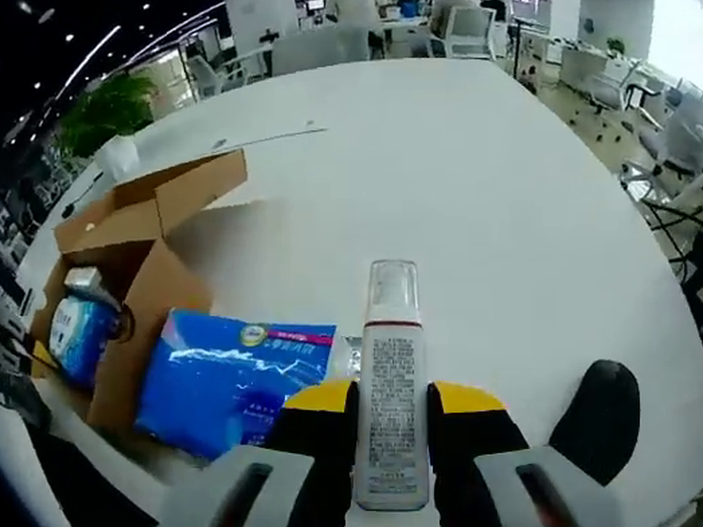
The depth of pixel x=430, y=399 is 93 millimeters.
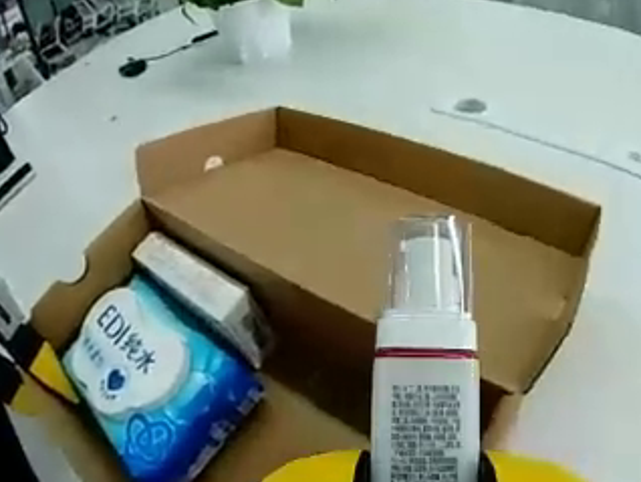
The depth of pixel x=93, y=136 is 701 millimeters.
